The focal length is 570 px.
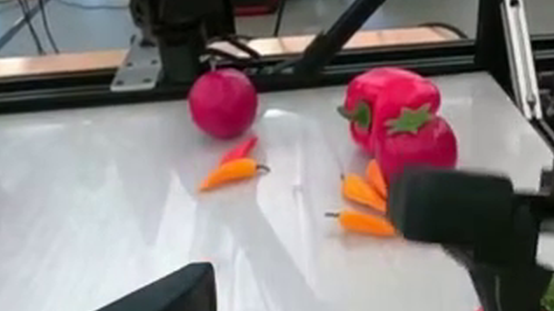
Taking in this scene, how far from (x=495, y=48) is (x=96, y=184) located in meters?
0.46

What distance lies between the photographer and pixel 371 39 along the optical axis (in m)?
0.80

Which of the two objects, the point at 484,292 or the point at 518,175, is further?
the point at 518,175

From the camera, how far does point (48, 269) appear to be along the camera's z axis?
0.46 m

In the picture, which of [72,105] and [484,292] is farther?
[72,105]

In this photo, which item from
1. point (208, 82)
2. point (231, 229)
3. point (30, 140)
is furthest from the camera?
point (30, 140)

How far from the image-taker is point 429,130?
45.4 centimetres

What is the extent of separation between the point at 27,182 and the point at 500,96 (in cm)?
49.9

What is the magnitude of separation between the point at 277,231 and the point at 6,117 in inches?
15.76

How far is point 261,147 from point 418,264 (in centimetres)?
22.6

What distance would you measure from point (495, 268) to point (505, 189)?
32 millimetres

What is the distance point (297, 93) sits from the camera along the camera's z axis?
0.68 m

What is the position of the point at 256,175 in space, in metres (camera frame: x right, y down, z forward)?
(-0.018, 0.020, 0.539)

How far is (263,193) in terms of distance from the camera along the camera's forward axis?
1.684 ft

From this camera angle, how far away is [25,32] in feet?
11.67

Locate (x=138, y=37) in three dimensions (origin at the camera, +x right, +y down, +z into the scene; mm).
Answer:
(-185, -159, 821)

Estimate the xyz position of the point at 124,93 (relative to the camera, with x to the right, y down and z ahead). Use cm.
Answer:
(-17.4, -7.1, 69.7)

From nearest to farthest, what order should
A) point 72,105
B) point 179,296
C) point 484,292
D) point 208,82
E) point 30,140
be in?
point 179,296
point 484,292
point 208,82
point 30,140
point 72,105

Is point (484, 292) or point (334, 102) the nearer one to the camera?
point (484, 292)

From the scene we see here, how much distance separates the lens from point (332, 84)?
0.69 m

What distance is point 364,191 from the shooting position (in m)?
0.47

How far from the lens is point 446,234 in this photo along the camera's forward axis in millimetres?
206

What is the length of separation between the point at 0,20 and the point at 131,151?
11.988 ft
